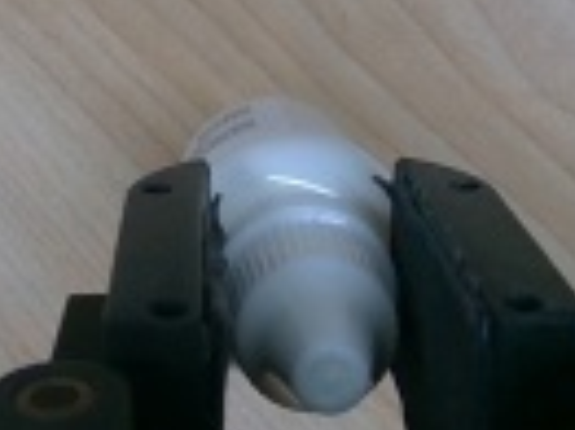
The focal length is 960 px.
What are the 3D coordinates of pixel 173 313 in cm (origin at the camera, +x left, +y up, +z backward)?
(1.0, -0.8, -7.9)

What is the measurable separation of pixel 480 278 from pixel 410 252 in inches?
0.61

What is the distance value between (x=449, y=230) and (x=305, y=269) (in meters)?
0.014

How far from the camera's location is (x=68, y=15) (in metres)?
0.176

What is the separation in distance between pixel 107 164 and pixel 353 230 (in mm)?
92

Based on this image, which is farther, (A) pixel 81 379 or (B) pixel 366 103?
(B) pixel 366 103

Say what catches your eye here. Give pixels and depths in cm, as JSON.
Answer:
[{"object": "small white bottle", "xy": [300, 256], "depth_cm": 9.5}]

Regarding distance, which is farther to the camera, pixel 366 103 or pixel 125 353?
pixel 366 103

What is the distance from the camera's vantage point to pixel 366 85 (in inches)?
7.31

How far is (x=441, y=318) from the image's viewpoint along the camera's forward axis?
0.282ft

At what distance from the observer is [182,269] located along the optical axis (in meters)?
0.084

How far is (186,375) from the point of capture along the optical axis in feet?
0.250

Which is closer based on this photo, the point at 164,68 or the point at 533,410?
the point at 533,410

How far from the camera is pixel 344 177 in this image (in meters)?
0.111

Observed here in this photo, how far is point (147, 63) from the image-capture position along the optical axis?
0.179 meters

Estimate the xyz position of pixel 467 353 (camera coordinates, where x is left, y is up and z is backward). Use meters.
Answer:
(-0.014, -0.011, -0.079)

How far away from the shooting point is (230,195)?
110 millimetres

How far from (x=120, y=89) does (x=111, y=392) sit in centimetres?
11.7
